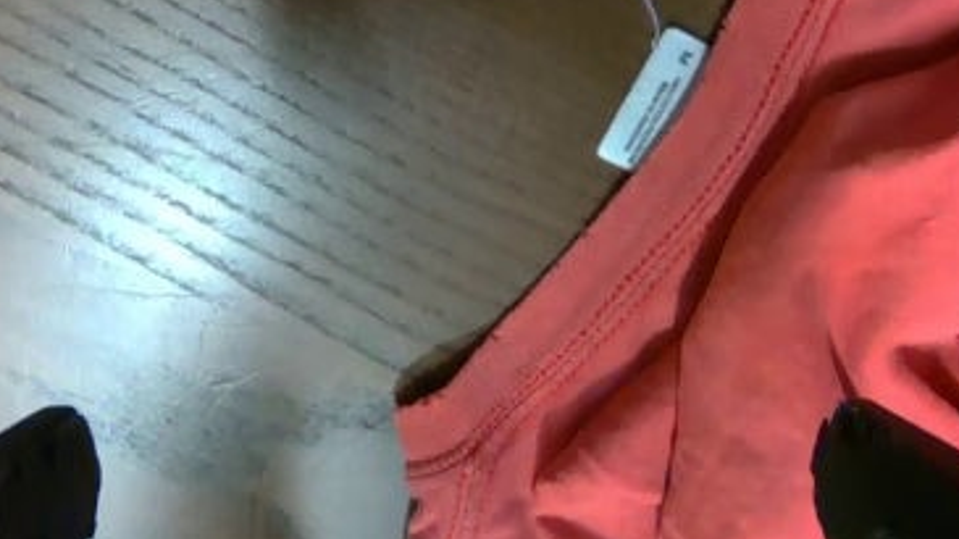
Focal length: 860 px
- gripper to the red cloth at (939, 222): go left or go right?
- Right
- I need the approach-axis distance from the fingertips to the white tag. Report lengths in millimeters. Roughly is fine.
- 102 millimetres
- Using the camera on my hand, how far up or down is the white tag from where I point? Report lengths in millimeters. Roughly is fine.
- 4 millimetres up
